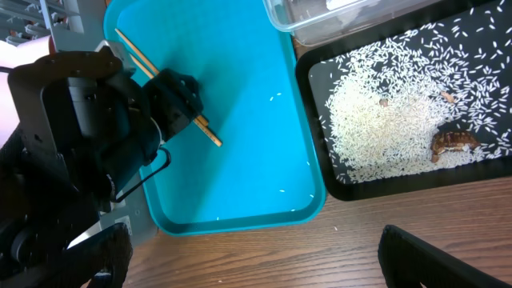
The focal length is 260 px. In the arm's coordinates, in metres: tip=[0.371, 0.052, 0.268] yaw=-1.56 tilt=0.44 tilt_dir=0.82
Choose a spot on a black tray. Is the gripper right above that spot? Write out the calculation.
Black tray: at (490, 169)
Where the gripper would land: (320, 146)
Offset right in the picture ≈ 0.181 m
Offset up in the picture ≈ -0.015 m
Picture right, in the arm's axes = (cos(yaw), sin(yaw)) = (cos(-1.56), sin(-1.56)) = (0.011, -1.000)
Picture up, in the arm's axes = (-sin(yaw), cos(yaw)) = (1.000, 0.011)
Move = offset right × picture right + offset up × picture up = 0.181 × (0.011, -1.000) + (-0.015) × (1.000, 0.011) = (-0.013, -0.181) m
New position = tip + move = (0.371, 0.052) + (-0.013, -0.181) = (0.358, -0.129) m
Distance to move = √((-0.013)² + (-0.181)²) = 0.181 m
Lined up (within 0.02 m)? 0.181 ≥ 0.02, so no
